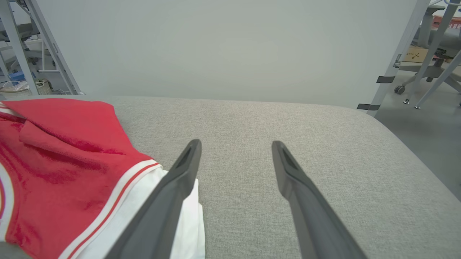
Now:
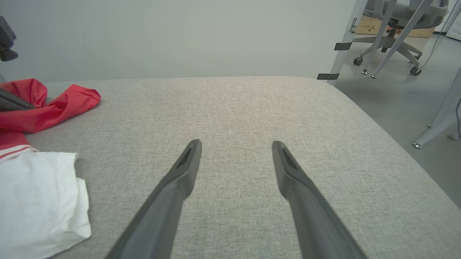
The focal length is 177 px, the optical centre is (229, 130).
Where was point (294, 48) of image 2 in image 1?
[335, 78]
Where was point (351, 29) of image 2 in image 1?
[395, 64]
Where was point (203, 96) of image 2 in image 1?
[253, 120]
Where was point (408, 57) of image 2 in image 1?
[457, 88]
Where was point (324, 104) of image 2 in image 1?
[367, 137]
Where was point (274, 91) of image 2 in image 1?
[317, 120]
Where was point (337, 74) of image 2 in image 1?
[378, 105]
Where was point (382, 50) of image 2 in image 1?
[427, 80]
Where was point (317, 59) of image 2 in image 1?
[358, 89]
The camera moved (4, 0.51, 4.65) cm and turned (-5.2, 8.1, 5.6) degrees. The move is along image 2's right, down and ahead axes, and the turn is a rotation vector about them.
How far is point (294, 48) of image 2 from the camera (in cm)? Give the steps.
Match in image 1: (335, 78)
Lens distortion: small
With the camera's turn undone = (335, 78) rotated by (5.2, -8.1, -5.6) degrees = (300, 56)
Shift in y = 56 - 48 = 8 px, too small to triangulate
Estimated depth: about 51.4 cm
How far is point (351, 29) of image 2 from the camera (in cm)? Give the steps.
Match in image 1: (395, 64)
Lens distortion: too large to triangulate
Estimated depth: about 47.3 cm
